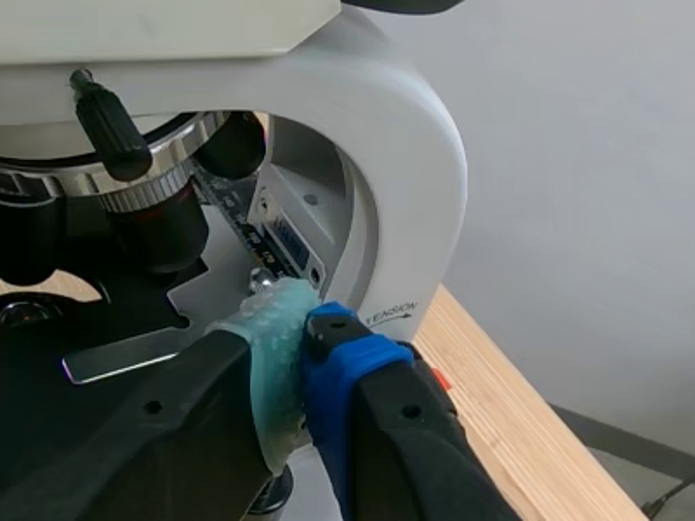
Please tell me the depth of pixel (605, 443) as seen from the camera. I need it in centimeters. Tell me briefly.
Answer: 144.1 cm.
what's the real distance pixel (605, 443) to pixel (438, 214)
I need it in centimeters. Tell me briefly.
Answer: 140.1 cm
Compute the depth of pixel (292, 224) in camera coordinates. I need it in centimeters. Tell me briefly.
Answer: Looks like 24.5 cm.
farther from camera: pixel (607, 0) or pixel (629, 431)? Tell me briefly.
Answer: Pixel (629, 431) is further.
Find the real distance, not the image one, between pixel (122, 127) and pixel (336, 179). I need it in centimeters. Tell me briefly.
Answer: roughly 12.0 cm
